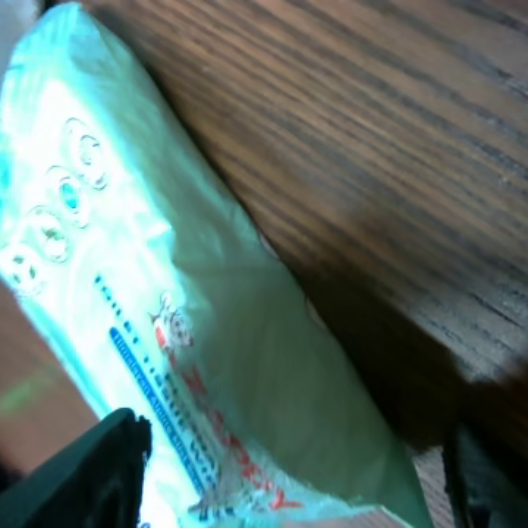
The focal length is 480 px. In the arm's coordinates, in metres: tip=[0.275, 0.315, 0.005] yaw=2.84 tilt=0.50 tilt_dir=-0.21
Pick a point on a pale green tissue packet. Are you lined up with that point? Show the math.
Pale green tissue packet: at (166, 305)
Where the gripper would land: (305, 436)
Gap right in the image ≈ -0.028 m
Gap up in the image ≈ 0.025 m
Image right, in the arm's axes = (cos(yaw), sin(yaw)) = (cos(2.84), sin(2.84)) = (-0.955, 0.297)
Image up, in the arm's axes = (-sin(yaw), cos(yaw)) = (-0.297, -0.955)
Move = gap right * image right + gap up * image up = -0.028 * (-0.955, 0.297) + 0.025 * (-0.297, -0.955) = (0.019, -0.032) m
Target = tip + move = (0.275, 0.315) + (0.019, -0.032) = (0.294, 0.283) m
Length of the move = sqrt(0.019^2 + (-0.032)^2) = 0.037 m
Lined up (within 0.02 m)? 0.037 >= 0.02, so no
